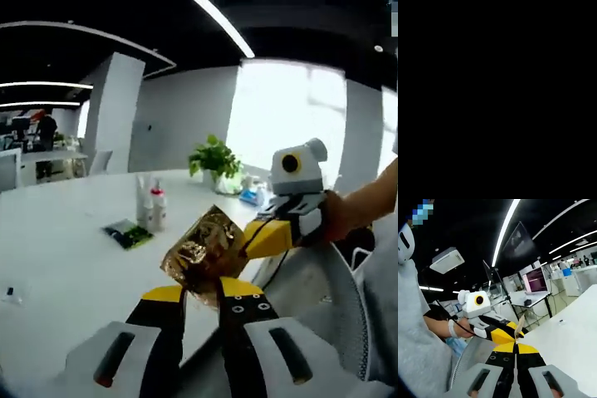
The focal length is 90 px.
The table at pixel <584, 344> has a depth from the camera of 6.8 inches.
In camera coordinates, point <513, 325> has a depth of 7.2 inches.
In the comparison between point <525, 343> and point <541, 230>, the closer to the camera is point <525, 343>.
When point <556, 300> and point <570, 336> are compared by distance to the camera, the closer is point <570, 336>.
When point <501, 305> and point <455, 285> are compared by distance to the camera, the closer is point <501, 305>.
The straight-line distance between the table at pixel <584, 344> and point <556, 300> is 118.1 inches.
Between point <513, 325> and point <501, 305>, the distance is 63.8 inches.
